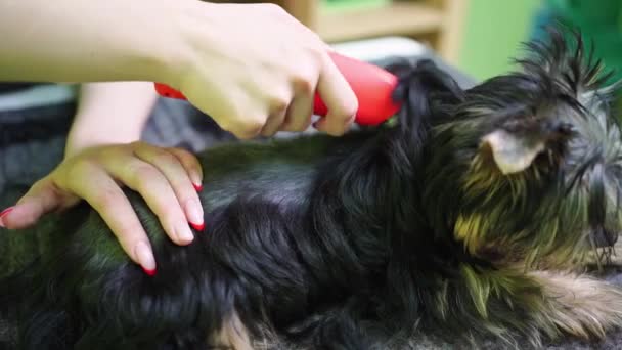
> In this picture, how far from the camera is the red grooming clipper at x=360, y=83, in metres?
Roughly 0.722 metres.
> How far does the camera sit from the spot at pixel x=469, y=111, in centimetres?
Estimated at 70.5 centimetres.
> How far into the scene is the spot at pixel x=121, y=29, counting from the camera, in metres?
Somewhere near 0.655 metres.
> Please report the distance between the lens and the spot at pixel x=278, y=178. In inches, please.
The spot at pixel x=278, y=178 sits about 29.1 inches away.
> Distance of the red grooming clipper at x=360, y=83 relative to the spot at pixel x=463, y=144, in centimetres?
Somewhere around 8.5 centimetres.
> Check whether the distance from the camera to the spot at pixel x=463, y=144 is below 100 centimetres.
yep
